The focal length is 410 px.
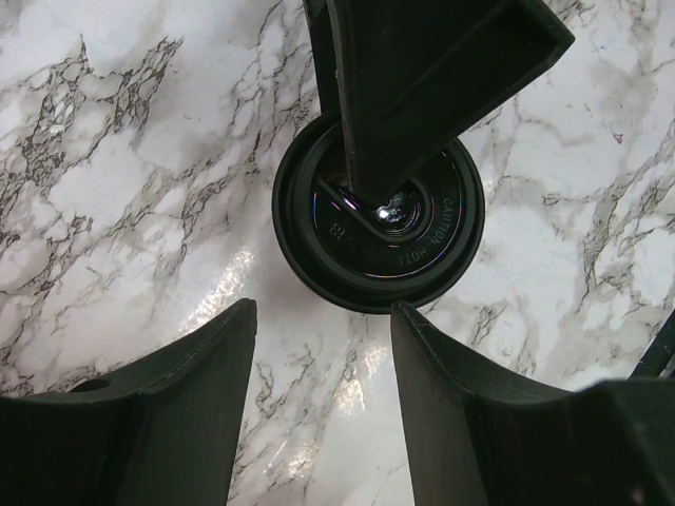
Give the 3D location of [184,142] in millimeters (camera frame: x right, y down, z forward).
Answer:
(-96, -71, 253)

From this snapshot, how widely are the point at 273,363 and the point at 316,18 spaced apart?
0.627 ft

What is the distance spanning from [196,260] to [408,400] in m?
0.180

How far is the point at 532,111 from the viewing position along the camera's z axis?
0.281 meters

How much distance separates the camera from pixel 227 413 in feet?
0.362

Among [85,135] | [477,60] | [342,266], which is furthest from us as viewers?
[85,135]

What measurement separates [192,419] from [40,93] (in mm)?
254

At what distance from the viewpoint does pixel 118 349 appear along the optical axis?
24.8 centimetres

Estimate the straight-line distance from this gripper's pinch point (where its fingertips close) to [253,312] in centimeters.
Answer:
2.7

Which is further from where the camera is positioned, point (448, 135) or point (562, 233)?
point (562, 233)

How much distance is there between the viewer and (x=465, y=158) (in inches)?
6.14

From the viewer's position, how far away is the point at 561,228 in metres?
0.284

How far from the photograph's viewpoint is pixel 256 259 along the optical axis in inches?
10.18

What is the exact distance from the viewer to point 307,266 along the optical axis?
164mm

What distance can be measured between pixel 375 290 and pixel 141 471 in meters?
0.108

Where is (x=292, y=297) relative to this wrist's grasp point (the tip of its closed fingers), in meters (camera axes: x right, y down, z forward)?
(-0.024, 0.006, 0.112)

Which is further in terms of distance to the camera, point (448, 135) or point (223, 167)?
point (223, 167)

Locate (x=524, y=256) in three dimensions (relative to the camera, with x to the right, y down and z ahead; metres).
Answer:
(0.126, -0.001, 0.281)

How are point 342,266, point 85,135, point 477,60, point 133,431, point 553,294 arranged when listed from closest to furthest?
point 133,431, point 477,60, point 342,266, point 85,135, point 553,294

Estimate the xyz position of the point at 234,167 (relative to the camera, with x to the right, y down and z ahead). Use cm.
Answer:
(-6.6, -5.7, 25.7)

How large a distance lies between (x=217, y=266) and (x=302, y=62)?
0.459ft

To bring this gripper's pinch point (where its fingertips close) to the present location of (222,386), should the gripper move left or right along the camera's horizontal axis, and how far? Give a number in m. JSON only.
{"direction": "left", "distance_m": 0.024}

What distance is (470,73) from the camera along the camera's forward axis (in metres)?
0.119

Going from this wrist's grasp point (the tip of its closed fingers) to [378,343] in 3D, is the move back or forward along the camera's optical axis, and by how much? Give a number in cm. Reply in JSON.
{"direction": "forward", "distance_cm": 11.9}

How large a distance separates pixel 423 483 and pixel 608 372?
25.9 centimetres

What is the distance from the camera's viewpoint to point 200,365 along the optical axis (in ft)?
0.295
